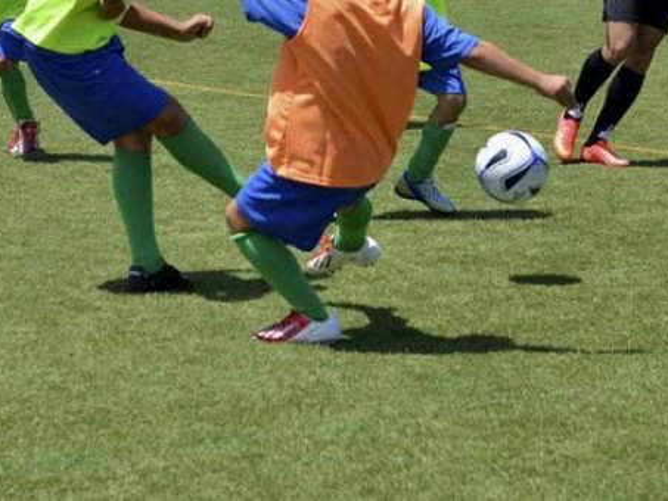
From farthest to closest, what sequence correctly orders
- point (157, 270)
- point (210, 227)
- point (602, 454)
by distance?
point (210, 227)
point (157, 270)
point (602, 454)

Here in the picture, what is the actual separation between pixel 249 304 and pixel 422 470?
3.55 meters

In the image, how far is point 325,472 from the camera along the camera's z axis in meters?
7.64

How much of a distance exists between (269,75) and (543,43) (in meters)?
4.25

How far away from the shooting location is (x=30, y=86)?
22.8 meters

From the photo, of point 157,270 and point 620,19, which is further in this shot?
point 620,19

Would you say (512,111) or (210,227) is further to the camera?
(512,111)

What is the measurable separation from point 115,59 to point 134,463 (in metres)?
4.18

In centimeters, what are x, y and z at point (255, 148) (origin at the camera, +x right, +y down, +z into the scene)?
(-46, -61, 1770)

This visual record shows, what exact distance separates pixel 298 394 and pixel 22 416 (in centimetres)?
86

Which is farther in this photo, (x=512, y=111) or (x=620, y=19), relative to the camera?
(x=512, y=111)

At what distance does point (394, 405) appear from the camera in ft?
28.5

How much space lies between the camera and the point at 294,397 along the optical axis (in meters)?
8.86

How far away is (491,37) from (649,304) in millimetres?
17804

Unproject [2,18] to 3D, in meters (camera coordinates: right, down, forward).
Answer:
(-1.98, -1.38, 17.86)

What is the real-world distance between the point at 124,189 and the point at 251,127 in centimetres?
732

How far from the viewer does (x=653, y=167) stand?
16436mm

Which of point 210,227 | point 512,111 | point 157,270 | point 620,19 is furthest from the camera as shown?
point 512,111

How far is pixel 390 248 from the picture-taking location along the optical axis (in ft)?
42.2

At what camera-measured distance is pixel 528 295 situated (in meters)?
11.2

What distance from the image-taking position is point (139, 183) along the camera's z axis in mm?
11828

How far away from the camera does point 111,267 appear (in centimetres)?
1226

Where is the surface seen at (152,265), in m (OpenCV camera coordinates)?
(-0.70, 0.06, 11.51)
